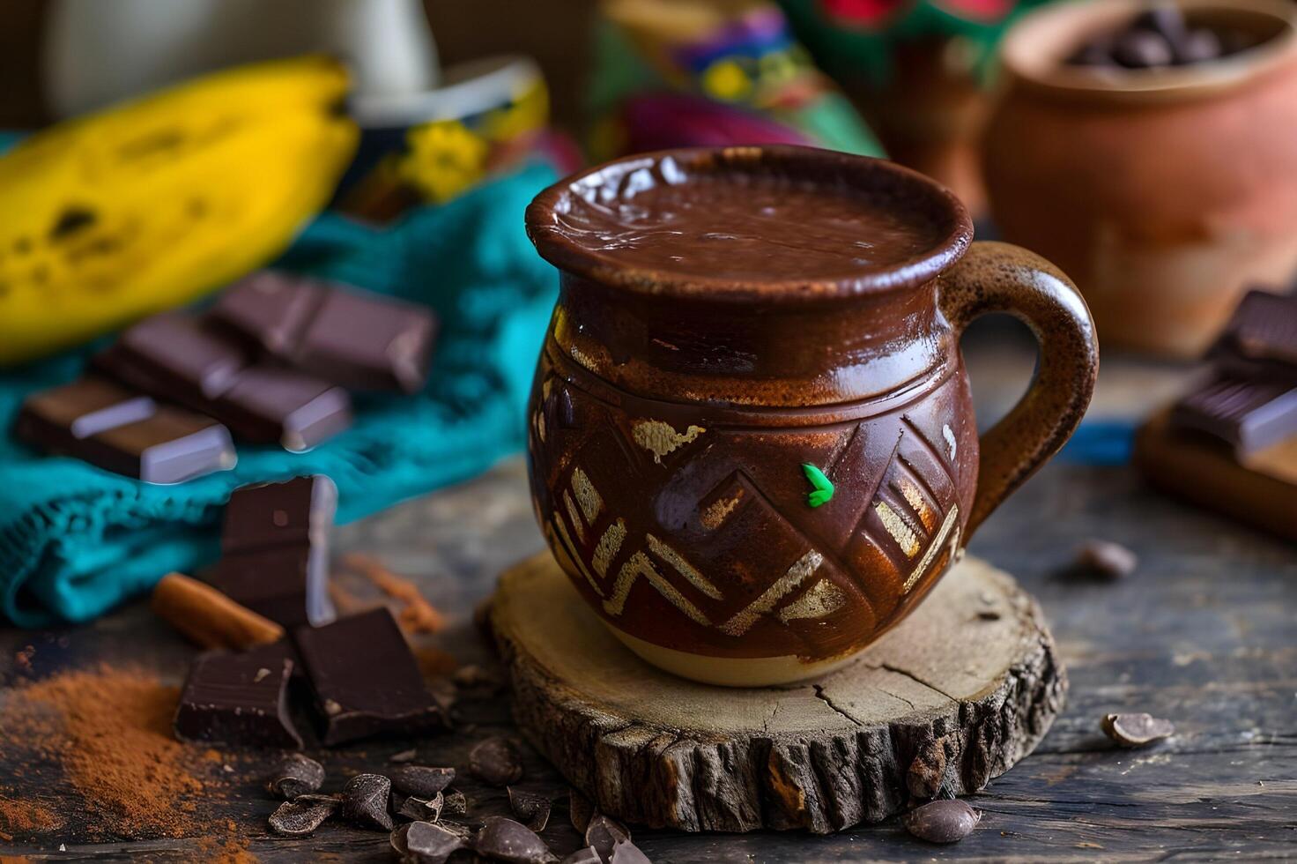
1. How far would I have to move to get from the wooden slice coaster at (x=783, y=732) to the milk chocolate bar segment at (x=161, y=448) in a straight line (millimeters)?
about 193 millimeters
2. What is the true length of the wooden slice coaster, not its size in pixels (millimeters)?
about 114 millimeters
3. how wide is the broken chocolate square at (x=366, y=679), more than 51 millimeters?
no
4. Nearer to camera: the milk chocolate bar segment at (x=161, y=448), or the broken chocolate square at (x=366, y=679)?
the broken chocolate square
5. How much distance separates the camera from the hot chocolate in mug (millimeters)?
about 379 millimeters
